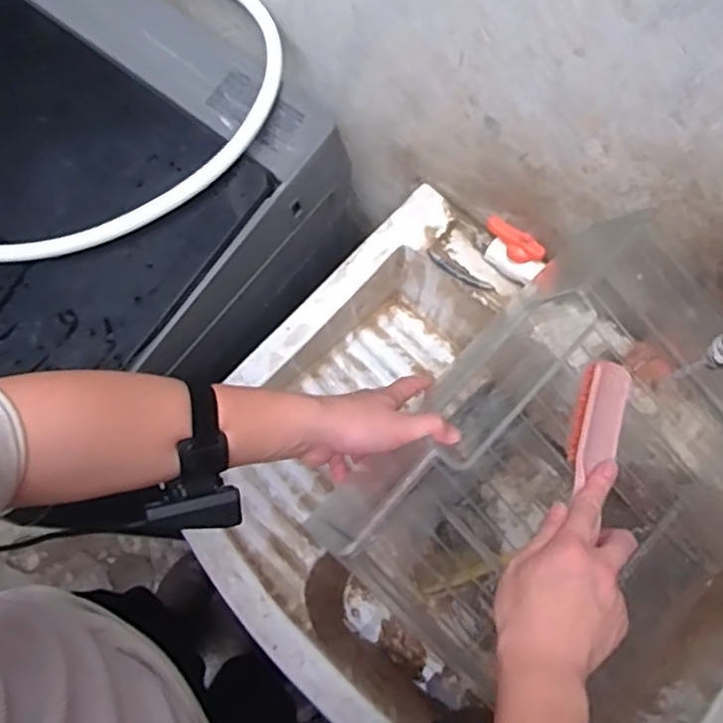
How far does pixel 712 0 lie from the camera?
42.1 cm

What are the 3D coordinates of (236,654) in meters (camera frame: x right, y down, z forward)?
(-0.251, 0.592, 1.368)

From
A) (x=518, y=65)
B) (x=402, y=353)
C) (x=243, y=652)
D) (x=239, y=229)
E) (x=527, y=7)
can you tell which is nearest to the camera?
(x=527, y=7)

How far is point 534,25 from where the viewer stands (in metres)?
0.524

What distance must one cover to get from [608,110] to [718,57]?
0.107m

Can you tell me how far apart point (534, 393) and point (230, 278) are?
35.2cm

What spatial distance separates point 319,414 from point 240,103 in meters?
0.395

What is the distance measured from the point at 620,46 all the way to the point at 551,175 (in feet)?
0.577

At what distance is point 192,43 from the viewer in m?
0.926

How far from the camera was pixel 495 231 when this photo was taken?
76.6 cm

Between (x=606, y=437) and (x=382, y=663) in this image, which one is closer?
(x=606, y=437)

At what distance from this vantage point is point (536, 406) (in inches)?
21.78

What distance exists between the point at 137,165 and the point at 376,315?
34.3 cm

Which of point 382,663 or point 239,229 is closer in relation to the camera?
point 239,229

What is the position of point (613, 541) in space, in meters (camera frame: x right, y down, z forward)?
(0.188, 0.135, 0.507)

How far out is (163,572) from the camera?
1448 mm

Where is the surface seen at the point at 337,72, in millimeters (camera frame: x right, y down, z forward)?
(-29, -339, 797)

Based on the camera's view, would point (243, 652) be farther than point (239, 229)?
Yes

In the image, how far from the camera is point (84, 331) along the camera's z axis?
2.202 ft

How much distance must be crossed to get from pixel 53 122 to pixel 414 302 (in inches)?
18.52

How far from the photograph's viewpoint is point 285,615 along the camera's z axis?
0.697 meters

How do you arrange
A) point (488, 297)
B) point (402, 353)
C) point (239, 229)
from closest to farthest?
point (239, 229)
point (488, 297)
point (402, 353)

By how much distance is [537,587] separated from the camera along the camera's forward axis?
0.478 meters
